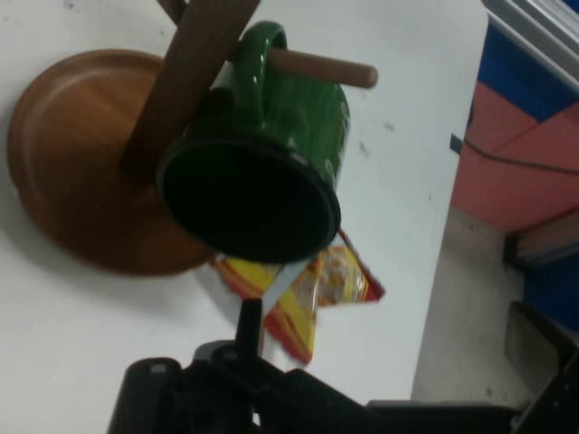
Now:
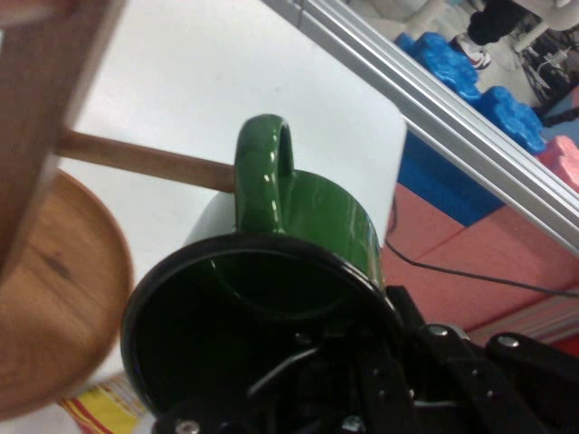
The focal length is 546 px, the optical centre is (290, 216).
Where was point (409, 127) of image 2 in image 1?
[491, 21]
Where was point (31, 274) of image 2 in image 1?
hidden
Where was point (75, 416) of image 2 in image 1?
[224, 273]
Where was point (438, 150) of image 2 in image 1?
[518, 43]
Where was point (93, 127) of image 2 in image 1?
hidden
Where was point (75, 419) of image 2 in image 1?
[223, 277]
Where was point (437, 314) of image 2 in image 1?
[504, 207]
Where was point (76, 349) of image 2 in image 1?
hidden
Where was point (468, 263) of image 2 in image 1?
[539, 158]
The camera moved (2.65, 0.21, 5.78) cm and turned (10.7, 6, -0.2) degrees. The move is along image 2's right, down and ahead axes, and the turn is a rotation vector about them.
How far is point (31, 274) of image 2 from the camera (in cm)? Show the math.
In image 1: hidden, so can't triangulate
Depth ≈ 28.8 cm
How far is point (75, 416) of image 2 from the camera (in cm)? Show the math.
In image 1: (224, 273)
Lens distortion: small
With the camera's turn undone = (224, 273) rotated by (-10.7, -6, 0.2) degrees = (161, 381)
Disparity in x = 161 − 75 = 86 px
Pixels from centre = 161 − 290 = -129 px
Depth = (focal length × move right − pixels from centre × move ahead) ÷ disparity = (546 × 2.65 − (-129) × 5.78) ÷ 86 = (1446.9 − (-745.62)) ÷ 86 = 2192.52 ÷ 86 = 25.5 cm
